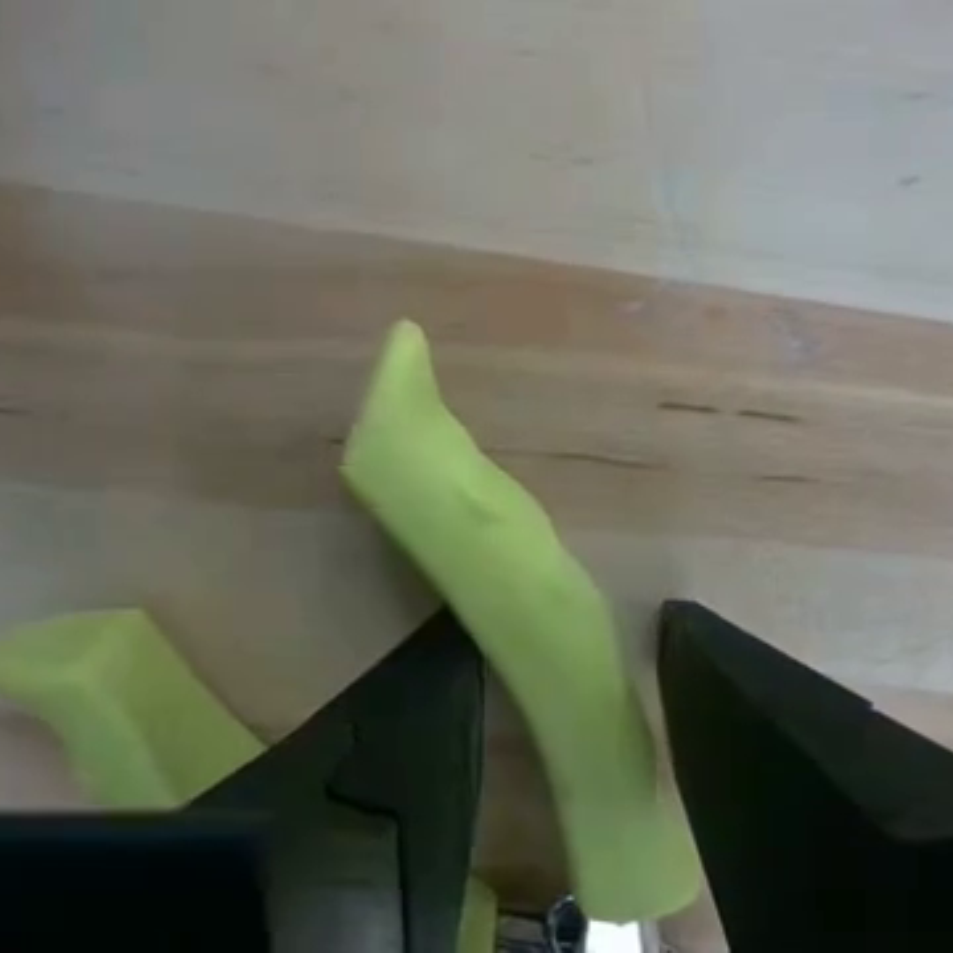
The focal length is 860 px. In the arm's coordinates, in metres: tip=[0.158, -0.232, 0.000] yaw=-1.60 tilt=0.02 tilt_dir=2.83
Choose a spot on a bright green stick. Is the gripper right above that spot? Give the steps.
Bright green stick: at (488, 530)
Spot straight below the gripper: (573, 633)
Gap right in the picture ~ -0.011 m
Gap up in the picture ~ 0.019 m
Picture right, in the arm's axes = (cos(yaw), sin(yaw)) = (cos(-1.60), sin(-1.60)) = (-0.029, -1.000)
Picture up, in the arm's axes = (-sin(yaw), cos(yaw)) = (1.000, -0.029)
Move = gap right * picture right + gap up * picture up = -0.011 * (-0.029, -1.000) + 0.019 * (1.000, -0.029) = (0.019, 0.010) m
New position = tip + move = (0.158, -0.232) + (0.019, 0.010) = (0.177, -0.222) m
Distance to move = sqrt(0.019**2 + 0.010**2) = 0.021 m
Lined up (within 0.02 m)? 0.021 >= 0.02, so no
